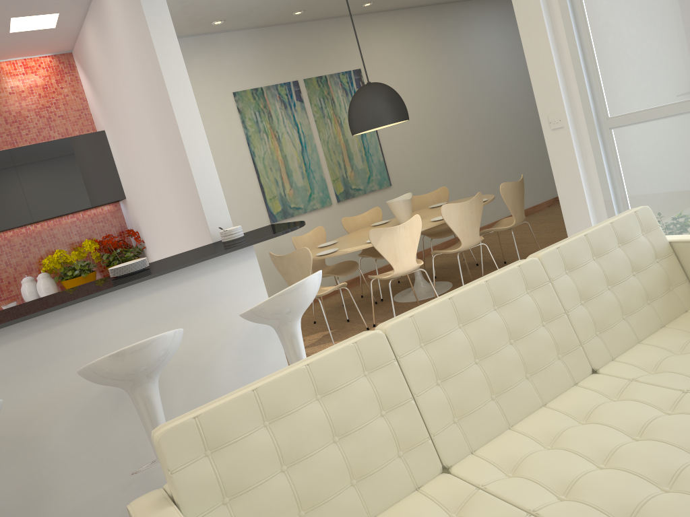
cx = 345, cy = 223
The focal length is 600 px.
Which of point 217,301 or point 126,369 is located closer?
point 126,369

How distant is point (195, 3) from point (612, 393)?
4.70 metres

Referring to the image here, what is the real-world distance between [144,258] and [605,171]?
341cm

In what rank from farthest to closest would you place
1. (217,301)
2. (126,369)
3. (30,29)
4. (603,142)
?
(30,29) > (603,142) > (217,301) > (126,369)

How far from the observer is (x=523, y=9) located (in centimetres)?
466

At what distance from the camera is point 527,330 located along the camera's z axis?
88.0 inches

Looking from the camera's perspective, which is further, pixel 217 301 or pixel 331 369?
pixel 217 301

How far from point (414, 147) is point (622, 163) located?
3518 millimetres

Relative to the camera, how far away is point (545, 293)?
233cm

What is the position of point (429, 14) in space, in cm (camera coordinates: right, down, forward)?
(114, -281, 801)

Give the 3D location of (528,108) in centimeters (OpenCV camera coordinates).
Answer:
(274, -171, 889)

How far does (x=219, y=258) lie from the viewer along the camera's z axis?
3165mm

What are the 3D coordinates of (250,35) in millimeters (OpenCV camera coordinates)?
(-1060, -2106, 6678)

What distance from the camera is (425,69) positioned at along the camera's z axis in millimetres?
7927

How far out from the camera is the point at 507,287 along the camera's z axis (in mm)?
2262

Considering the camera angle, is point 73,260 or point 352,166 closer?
point 73,260

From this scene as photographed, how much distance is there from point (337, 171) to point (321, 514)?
562 cm

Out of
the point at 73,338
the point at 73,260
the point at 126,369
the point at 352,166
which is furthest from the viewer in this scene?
the point at 352,166

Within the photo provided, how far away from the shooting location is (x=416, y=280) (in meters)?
6.03

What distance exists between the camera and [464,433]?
199 cm

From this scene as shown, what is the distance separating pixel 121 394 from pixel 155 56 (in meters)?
2.04

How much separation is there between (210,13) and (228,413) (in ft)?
16.0

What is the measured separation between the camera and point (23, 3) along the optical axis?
14.1ft
